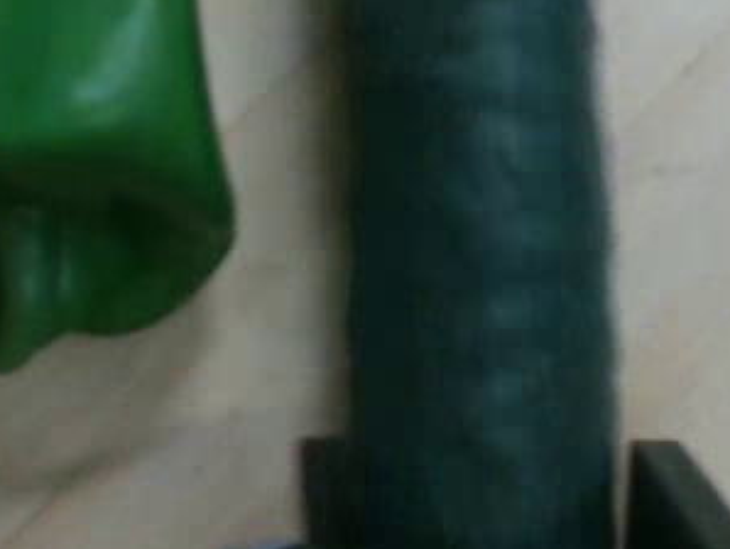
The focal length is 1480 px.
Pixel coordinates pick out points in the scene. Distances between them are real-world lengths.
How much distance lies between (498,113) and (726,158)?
0.241ft

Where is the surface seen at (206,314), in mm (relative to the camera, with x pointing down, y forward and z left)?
(7, 235, 25)

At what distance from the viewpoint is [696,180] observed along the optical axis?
25.0 cm

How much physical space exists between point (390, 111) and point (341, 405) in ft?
0.175

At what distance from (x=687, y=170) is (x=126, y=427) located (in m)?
0.102

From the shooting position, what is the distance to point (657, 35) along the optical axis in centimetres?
25.9

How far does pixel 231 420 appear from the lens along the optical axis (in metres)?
0.230

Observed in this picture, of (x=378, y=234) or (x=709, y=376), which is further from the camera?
(x=709, y=376)

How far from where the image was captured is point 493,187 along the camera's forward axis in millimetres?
190

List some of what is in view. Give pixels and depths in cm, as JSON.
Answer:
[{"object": "cucumber", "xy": [466, 155], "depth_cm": 19.1}]

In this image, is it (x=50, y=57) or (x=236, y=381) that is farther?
(x=236, y=381)

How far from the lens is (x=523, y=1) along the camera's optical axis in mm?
199

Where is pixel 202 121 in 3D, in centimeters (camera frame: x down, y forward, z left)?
(-2.0, 19.0, 2.1)

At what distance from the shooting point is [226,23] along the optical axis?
25.4 cm

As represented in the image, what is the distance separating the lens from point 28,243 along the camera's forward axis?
202 mm

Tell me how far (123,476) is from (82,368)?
19mm

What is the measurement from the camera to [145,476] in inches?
8.88

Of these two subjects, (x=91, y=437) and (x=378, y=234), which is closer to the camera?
(x=378, y=234)
